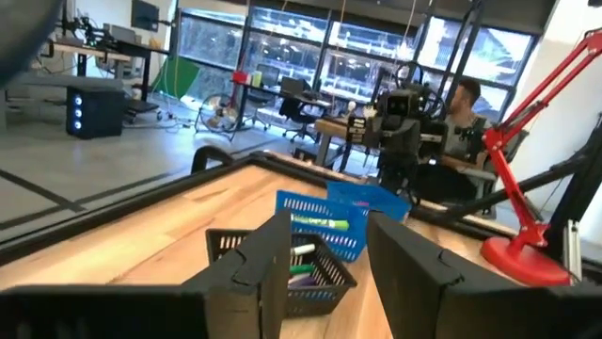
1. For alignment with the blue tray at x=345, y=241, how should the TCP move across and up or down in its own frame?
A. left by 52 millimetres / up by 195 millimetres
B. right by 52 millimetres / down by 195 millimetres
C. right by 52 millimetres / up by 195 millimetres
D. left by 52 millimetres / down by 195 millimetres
B
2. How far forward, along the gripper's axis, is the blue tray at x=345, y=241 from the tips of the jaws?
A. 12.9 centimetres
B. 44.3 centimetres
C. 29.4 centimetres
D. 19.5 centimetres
C
